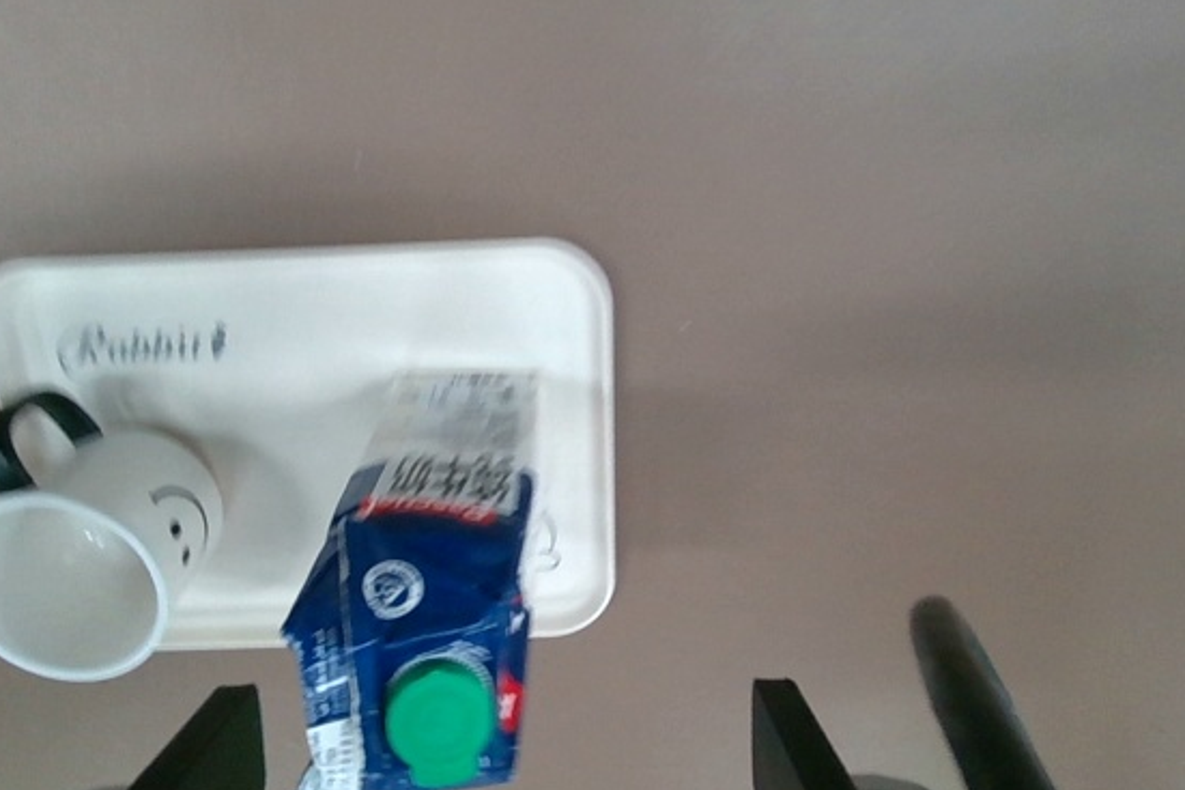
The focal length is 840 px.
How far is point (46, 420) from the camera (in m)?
0.42
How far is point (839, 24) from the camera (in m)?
0.36
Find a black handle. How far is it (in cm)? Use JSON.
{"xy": [1, 461], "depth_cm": 37.1}
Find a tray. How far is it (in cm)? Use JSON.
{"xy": [263, 356], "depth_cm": 41.6}
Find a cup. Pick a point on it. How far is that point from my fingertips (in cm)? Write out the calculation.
Where the fingertips would meet: at (507, 694), depth ≈ 16.4 cm
Cup: at (72, 565), depth ≈ 39.6 cm
Ahead = object depth − fingertip depth = 39.6 − 16.4 = 23.2 cm
Right of the fingertips ≈ -22.4 cm
Down from the fingertips ≈ 2.4 cm
Distance = √(ahead² + right² + down²) = √(23.2² + (-22.4)² + 2.4²) = 32.3 cm
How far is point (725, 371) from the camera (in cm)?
42.5
